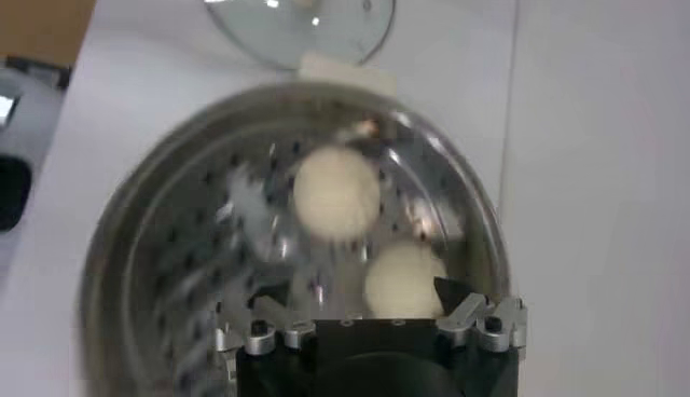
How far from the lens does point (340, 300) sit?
31.2cm

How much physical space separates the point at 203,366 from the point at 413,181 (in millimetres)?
234

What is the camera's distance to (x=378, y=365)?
0.13 metres

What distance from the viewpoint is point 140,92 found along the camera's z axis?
0.42m

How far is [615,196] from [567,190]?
4.33 inches

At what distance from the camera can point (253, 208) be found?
0.979 feet

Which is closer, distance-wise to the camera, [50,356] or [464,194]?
[464,194]

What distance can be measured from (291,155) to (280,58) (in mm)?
221

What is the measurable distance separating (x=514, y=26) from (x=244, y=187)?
1.854ft

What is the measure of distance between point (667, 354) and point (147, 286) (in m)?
0.82

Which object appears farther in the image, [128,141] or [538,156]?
[538,156]

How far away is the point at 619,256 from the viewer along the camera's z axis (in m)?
0.61

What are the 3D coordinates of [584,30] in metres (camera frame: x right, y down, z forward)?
(0.444, -0.326, 0.657)

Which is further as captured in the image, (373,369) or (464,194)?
(464,194)

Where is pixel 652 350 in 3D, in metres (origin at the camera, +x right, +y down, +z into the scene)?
(0.529, 0.251, 0.611)

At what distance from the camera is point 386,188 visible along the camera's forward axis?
33.6 centimetres

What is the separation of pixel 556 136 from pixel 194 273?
60.3 centimetres

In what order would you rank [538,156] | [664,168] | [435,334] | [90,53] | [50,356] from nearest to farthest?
[435,334], [50,356], [90,53], [538,156], [664,168]

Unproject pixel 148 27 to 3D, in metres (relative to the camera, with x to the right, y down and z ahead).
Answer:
(-0.243, -0.216, 0.427)

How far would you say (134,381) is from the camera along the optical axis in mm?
239

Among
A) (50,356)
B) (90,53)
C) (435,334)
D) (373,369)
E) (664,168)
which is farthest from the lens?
(664,168)

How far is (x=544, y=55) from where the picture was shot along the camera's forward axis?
0.61m

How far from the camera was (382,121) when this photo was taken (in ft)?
0.93
